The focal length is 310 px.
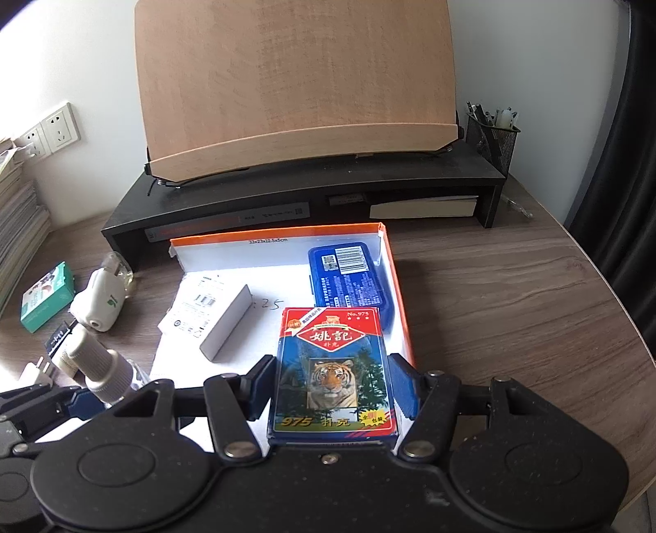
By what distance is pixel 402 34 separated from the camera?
0.857 feet

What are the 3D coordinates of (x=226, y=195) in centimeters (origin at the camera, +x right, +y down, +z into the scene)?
(-11.1, -9.8, 30.3)

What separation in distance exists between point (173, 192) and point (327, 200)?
0.20m

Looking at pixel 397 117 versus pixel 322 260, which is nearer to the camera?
pixel 322 260

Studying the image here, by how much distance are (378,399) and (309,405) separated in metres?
0.03

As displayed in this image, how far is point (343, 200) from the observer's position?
1.307ft

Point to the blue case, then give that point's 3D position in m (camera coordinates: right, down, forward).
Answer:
(349, 274), at (0.017, -0.011, 0.268)

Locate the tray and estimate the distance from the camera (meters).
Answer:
(280,257), 0.318 meters

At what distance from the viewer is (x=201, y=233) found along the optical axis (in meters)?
0.39

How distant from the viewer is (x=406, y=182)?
30.5 centimetres

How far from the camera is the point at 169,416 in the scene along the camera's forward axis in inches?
2.70

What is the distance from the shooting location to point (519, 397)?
0.245 feet

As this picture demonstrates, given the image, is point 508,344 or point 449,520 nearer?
point 449,520

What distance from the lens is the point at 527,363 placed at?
230 mm

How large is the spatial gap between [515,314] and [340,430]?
244 mm

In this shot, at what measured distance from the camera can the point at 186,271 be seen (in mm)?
332

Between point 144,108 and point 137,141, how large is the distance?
0.556ft

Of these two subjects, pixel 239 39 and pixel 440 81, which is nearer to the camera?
pixel 239 39

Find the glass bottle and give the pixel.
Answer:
(96, 369)

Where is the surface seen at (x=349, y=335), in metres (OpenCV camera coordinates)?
(0.010, 0.025, 0.154)
